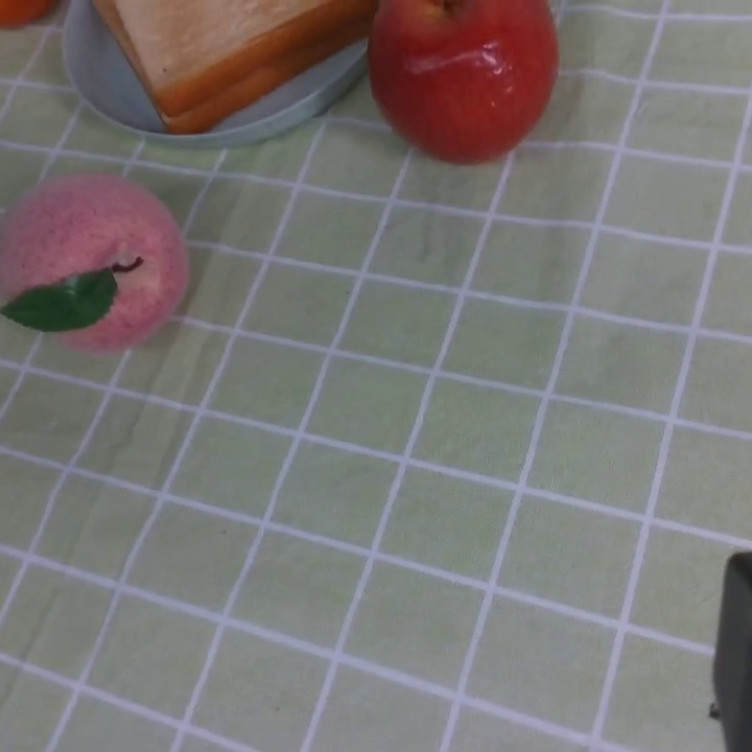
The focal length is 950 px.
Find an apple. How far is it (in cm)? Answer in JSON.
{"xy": [463, 53], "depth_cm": 37.0}
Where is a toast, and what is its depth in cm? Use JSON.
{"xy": [212, 50], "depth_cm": 45.5}
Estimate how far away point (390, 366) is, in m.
0.396
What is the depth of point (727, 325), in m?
0.365
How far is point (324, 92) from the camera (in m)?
0.457
